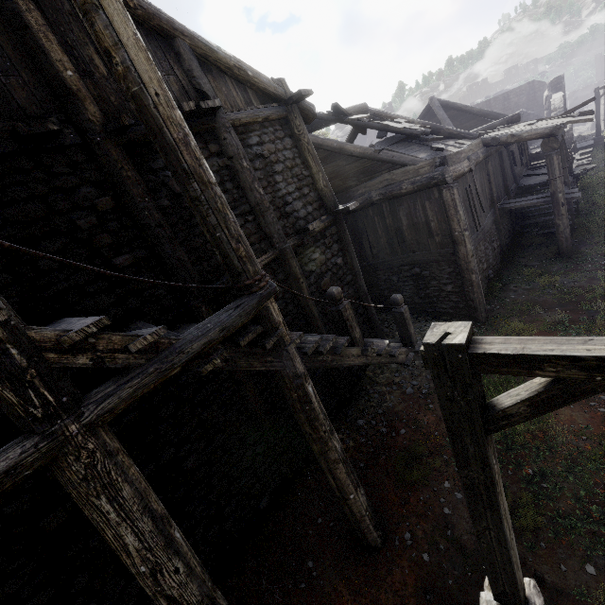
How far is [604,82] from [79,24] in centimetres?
8624

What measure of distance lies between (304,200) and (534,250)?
11.7m

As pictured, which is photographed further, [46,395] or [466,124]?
[466,124]

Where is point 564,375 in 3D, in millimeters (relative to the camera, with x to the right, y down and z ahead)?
(1605, 448, 1851)

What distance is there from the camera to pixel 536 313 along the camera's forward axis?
32.1ft

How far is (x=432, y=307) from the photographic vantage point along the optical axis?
11172 mm

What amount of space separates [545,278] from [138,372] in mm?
13592

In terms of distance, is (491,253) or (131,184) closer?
(131,184)

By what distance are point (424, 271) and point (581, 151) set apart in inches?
688

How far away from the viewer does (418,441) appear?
703 centimetres

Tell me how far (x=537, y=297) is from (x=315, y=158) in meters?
8.96

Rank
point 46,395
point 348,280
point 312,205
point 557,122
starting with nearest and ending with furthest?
point 46,395 → point 312,205 → point 348,280 → point 557,122

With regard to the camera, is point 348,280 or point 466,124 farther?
point 466,124

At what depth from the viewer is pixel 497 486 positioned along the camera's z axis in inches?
104

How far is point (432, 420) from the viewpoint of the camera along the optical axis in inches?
293

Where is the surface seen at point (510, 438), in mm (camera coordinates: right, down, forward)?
(4430, 2883, 6430)

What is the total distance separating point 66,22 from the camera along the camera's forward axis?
445 centimetres

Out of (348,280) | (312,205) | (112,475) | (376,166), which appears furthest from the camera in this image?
(376,166)

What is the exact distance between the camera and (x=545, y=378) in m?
2.04

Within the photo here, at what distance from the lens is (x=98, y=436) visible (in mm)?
2539

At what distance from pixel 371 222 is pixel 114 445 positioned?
34.6 ft

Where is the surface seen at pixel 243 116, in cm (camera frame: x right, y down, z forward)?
(-127, -401, 652)

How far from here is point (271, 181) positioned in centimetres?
708
